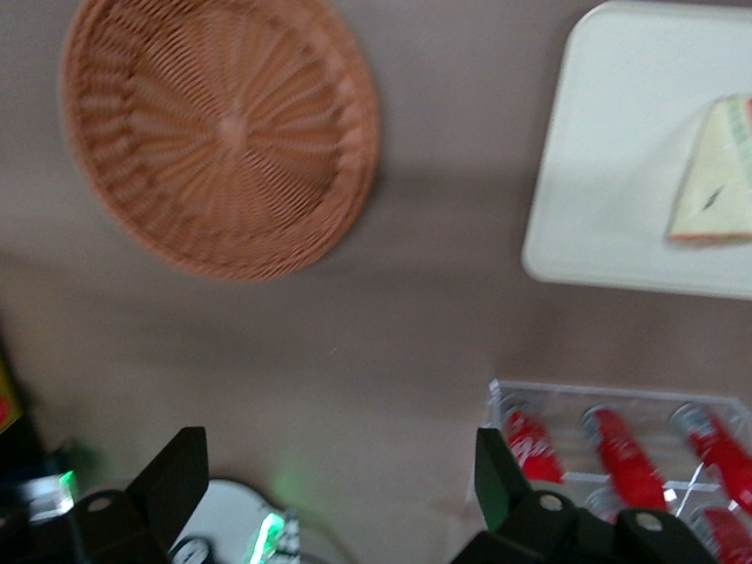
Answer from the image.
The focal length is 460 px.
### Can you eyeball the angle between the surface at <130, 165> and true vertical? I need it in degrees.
36 degrees

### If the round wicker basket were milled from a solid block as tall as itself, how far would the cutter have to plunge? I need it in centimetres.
4.5 cm

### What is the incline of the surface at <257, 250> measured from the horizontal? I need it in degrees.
59 degrees

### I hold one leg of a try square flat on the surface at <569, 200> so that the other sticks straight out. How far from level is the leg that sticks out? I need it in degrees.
89 degrees

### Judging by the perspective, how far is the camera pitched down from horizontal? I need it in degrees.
65 degrees

